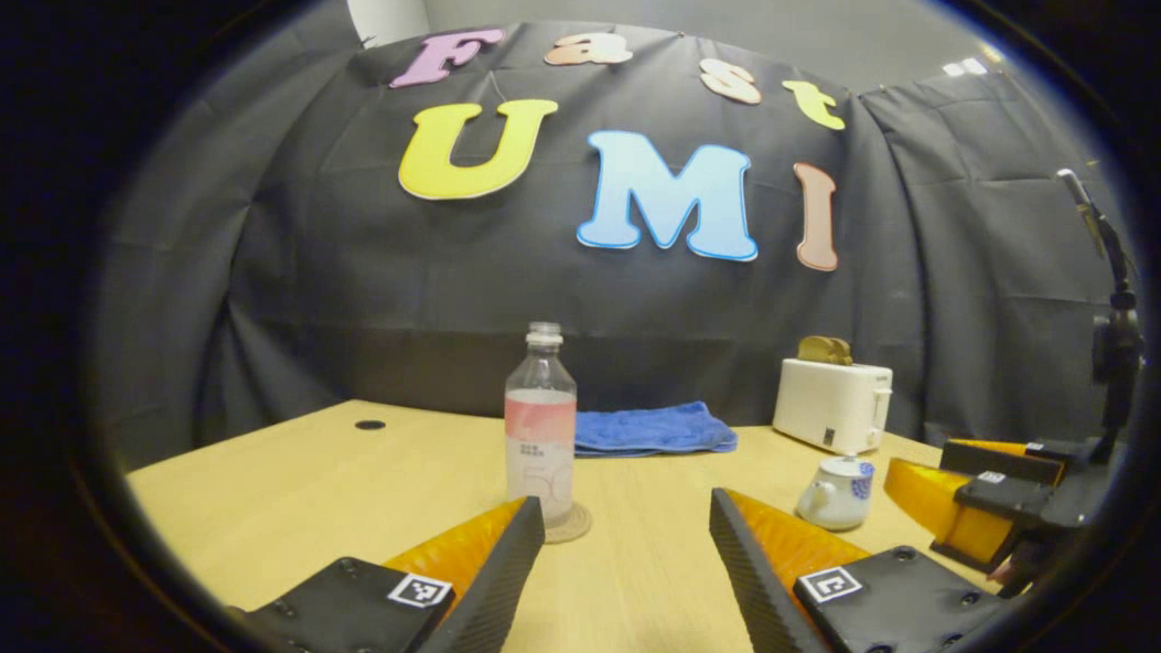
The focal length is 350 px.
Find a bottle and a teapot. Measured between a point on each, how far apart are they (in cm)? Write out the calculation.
Bottle: pixel (540, 427), depth ≈ 27.2 cm
Teapot: pixel (837, 491), depth ≈ 26.6 cm
Difference across the image ≈ 28.7 cm
Depth difference = 27.2 - 26.6 = 0.6 cm
Straight-line distance = sqrt(difference across the image^2 + depth difference^2) = sqrt(28.7^2 + 0.6^2) = 28.7 cm
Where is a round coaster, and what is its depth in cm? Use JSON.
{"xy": [571, 524], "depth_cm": 29.9}
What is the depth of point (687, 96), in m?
0.654
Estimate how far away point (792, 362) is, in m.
0.644
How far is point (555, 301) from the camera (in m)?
0.635
